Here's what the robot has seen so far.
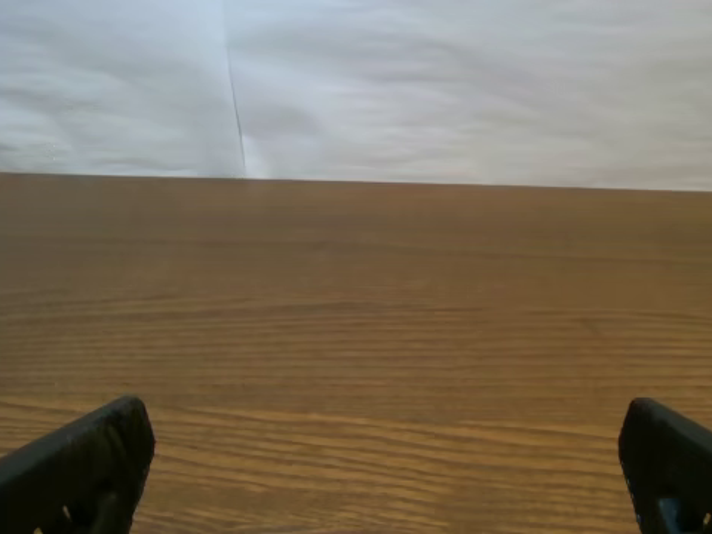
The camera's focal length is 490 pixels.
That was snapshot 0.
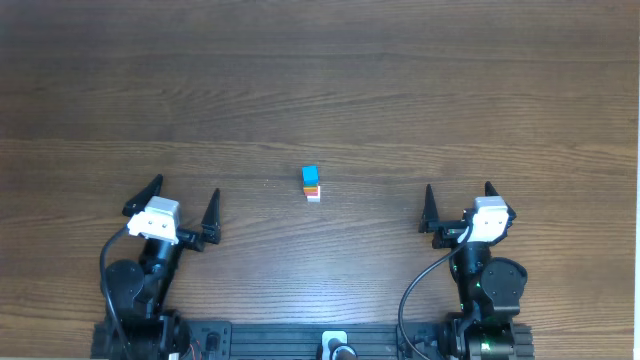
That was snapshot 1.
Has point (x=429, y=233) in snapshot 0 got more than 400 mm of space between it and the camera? Yes.
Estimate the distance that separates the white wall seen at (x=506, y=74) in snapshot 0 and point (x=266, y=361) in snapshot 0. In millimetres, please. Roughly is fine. Approx. 417 mm.
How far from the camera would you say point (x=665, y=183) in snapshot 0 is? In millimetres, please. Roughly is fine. Approx. 590 mm.
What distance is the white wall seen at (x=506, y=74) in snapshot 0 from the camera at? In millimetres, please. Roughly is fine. Approx. 546 mm.
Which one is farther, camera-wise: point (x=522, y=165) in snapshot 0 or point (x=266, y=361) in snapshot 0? Point (x=522, y=165) in snapshot 0.
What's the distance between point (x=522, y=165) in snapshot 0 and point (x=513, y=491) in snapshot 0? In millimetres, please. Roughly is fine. Approx. 439 mm.
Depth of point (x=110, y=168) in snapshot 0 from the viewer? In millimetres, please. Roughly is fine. Approx. 682 mm.
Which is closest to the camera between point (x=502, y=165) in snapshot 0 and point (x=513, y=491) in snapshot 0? Point (x=513, y=491) in snapshot 0.
